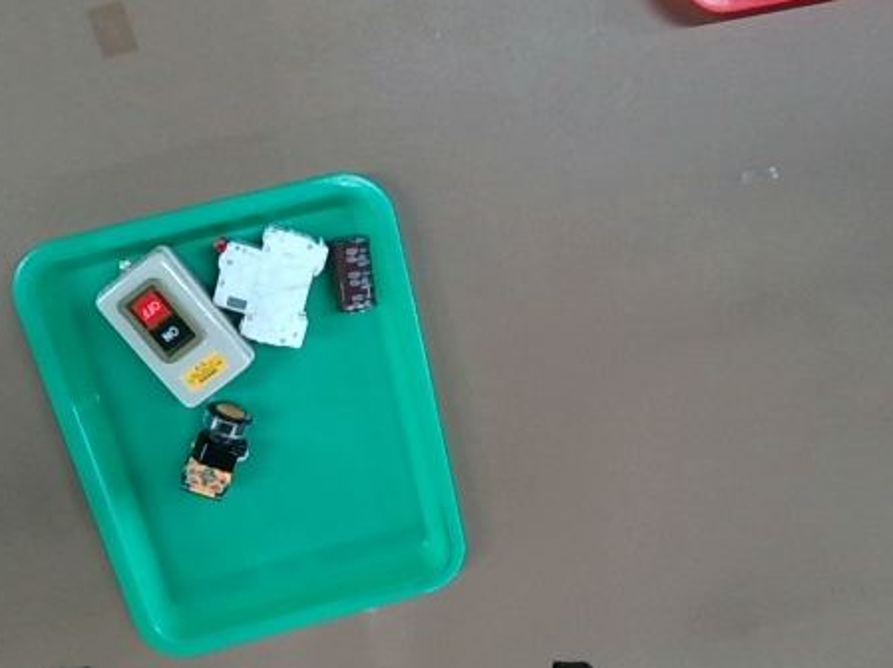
Operator: the green tray at <337, 519> how wide
Tell me briefly.
Robot: Close to 26.6 cm.
